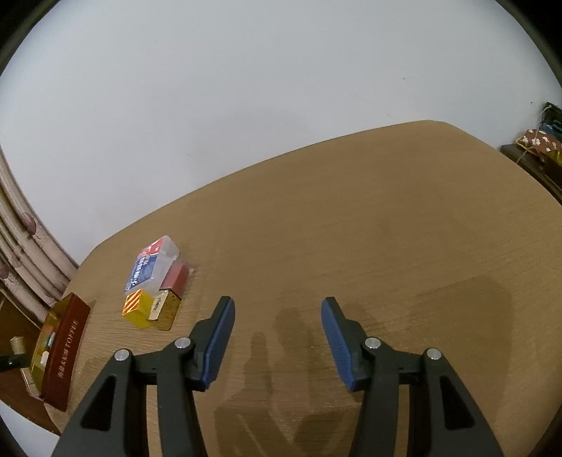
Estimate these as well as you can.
Is the plain white wall at <245, 87> in excess of 20 centimeters from the lens? Reply YES or NO.
YES
quick check: point <267, 173> or the tan wooden table at <351, 225> closer to cam?
I'd say the tan wooden table at <351, 225>.
Is it the case that point <420, 345> lies farther from the camera than point <311, 127>? Reply YES or NO.
NO
Checking: how far is point <336, 142> from my camera right now? Measure in centimeters.
I'd estimate 41.1 centimeters.
In the actual world, the tan wooden table at <351, 225> is how far from the plain white wall at <245, 87>? Measure in centimeters.
Best guess: 37.5 centimeters.
What distance is point <325, 202> from the camera at? Measure in centimeters.
I'd say 27.5 centimeters.
If you measured from the camera, would point <208, 194> or point <324, 271> be closer?
Going with point <324, 271>.
